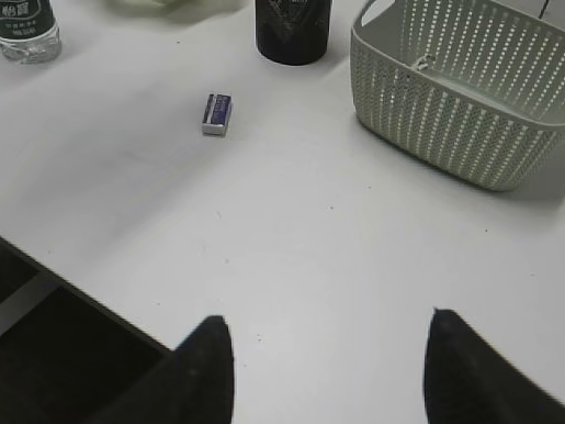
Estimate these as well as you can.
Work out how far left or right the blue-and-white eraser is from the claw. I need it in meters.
left by 0.095
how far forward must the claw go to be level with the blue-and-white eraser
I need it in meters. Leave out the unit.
0.389
